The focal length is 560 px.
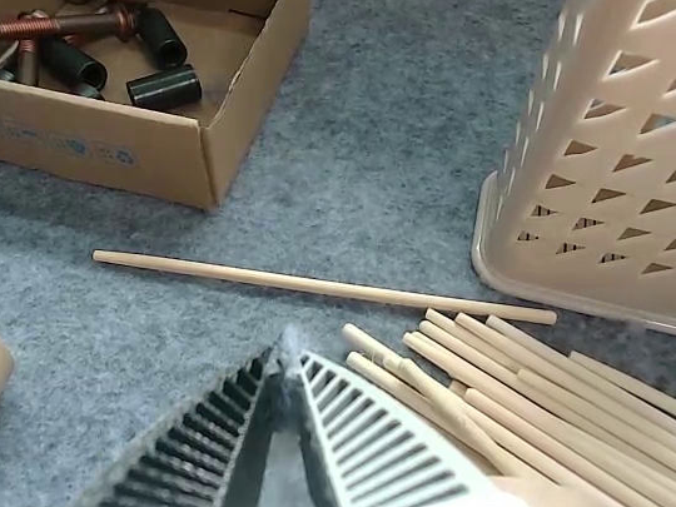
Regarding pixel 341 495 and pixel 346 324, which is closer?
pixel 341 495

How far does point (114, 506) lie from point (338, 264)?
0.175 m

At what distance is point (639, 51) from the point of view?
0.481 ft

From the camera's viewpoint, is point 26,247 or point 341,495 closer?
point 341,495

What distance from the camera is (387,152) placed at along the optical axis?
0.289 meters

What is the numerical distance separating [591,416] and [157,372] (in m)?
0.161

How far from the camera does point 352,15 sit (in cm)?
35.7

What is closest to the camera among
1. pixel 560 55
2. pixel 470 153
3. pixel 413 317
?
pixel 560 55

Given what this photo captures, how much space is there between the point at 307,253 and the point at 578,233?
0.109 m

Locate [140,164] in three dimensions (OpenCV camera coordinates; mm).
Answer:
(-86, -39, 245)

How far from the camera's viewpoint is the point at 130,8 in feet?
1.046

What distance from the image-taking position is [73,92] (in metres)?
0.295

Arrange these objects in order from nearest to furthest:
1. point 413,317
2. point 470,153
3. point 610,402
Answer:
point 610,402, point 413,317, point 470,153

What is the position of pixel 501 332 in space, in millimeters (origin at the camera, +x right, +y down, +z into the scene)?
(64, 31, 226)

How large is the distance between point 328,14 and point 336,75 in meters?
0.060

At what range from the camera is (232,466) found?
0.294 feet

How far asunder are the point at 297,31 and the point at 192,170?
12.5cm

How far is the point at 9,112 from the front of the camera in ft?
0.782

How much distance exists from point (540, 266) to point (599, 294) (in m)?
0.028

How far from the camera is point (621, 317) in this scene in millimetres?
233

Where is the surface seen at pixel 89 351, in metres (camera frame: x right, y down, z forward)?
(-0.098, 0.038, 0.218)

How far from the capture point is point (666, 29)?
0.140m

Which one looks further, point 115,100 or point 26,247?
point 115,100
